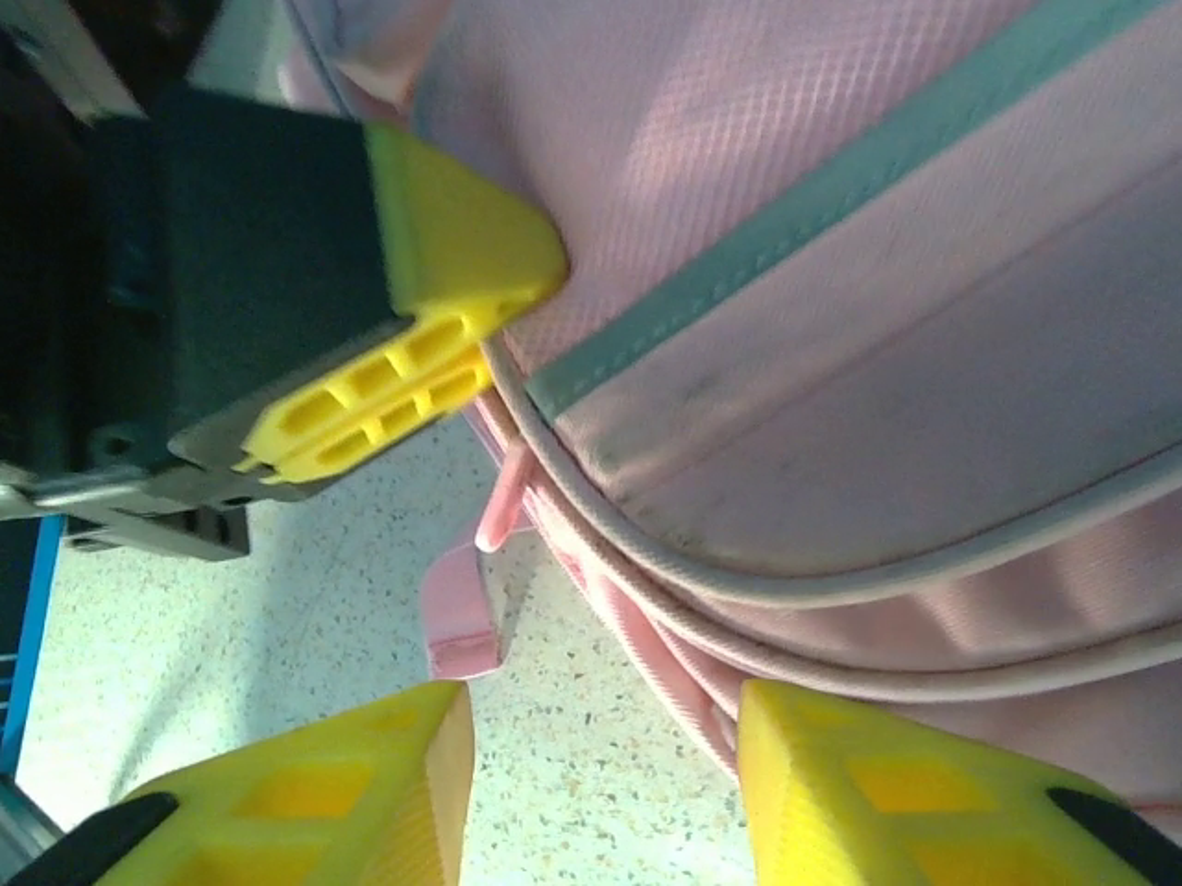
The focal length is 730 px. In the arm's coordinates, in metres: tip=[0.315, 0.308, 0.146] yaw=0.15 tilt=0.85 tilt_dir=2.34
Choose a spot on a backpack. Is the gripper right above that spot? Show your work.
Backpack: at (835, 423)
Going straight down, the gripper lands at: (743, 682)
Offset right in the image ≈ 0.025 m
Offset up in the image ≈ 0.041 m
Image right, in the arm's axes = (cos(yaw), sin(yaw)) = (cos(0.15), sin(0.15)) = (0.989, 0.149)
Image up, in the arm's axes = (-sin(yaw), cos(yaw)) = (-0.149, 0.989)
Move = offset right · image right + offset up · image up = 0.025 · (0.989, 0.149) + 0.041 · (-0.149, 0.989) = (0.019, 0.044) m
New position = tip + move = (0.315, 0.308) + (0.019, 0.044) = (0.334, 0.352) m
Length of the move = √(0.019² + 0.044²) = 0.048 m
Lined up (within 0.02 m)? 0.048 ≥ 0.02, so no
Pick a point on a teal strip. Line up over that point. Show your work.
Teal strip: at (1057, 32)
Going straight down, the gripper lands at: (743, 682)
Offset right in the image ≈ 0.059 m
Offset up in the image ≈ 0.085 m
Image right, in the arm's axes = (cos(yaw), sin(yaw)) = (cos(0.15), sin(0.15)) = (0.989, 0.149)
Image up, in the arm's axes = (-sin(yaw), cos(yaw)) = (-0.149, 0.989)
Move = offset right · image right + offset up · image up = 0.059 · (0.989, 0.149) + 0.085 · (-0.149, 0.989) = (0.046, 0.093) m
New position = tip + move = (0.315, 0.308) + (0.046, 0.093) = (0.361, 0.401) m
Length of the move = √(0.046² + 0.093²) = 0.104 m
Lined up before moving (within 0.02 m)? 0.104 ≥ 0.02, so no
